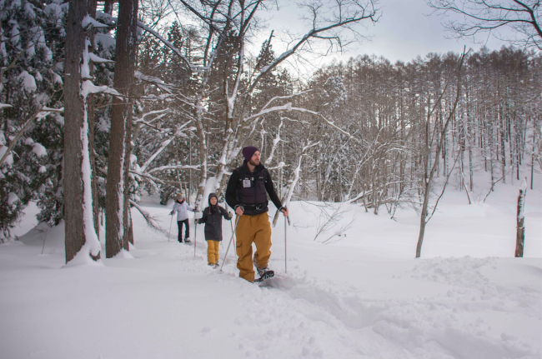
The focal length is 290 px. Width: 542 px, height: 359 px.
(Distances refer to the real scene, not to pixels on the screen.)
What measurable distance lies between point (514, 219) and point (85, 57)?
26.0m

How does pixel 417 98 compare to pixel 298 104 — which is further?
pixel 417 98

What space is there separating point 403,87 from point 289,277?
91.8 ft

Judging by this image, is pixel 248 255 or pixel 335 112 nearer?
pixel 248 255

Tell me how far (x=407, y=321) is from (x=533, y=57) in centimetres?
866

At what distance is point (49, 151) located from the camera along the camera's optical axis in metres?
8.71

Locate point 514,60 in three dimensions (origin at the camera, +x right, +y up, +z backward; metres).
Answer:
(8.57, 4.20, -10.38)

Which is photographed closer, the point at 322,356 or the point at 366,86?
the point at 322,356

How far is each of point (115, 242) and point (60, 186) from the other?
12.0 feet

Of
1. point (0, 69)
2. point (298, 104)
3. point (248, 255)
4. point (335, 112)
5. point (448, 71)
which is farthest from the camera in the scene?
point (335, 112)

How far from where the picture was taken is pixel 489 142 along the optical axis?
3459 centimetres

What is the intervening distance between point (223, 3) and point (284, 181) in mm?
18488

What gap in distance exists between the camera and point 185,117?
1145 centimetres

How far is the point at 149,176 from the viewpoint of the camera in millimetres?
9609

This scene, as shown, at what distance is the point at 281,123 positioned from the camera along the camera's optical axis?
45.5ft

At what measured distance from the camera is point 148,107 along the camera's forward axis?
10328 mm

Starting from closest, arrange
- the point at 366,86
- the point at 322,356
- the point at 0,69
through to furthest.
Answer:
the point at 322,356, the point at 0,69, the point at 366,86

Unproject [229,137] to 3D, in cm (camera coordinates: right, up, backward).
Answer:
(-138, 140, -986)

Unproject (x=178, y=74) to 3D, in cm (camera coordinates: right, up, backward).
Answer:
(-273, 312, -873)

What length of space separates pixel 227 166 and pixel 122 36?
515cm

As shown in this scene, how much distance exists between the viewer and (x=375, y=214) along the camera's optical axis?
66.4ft

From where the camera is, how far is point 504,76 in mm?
22422

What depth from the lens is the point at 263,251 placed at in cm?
463
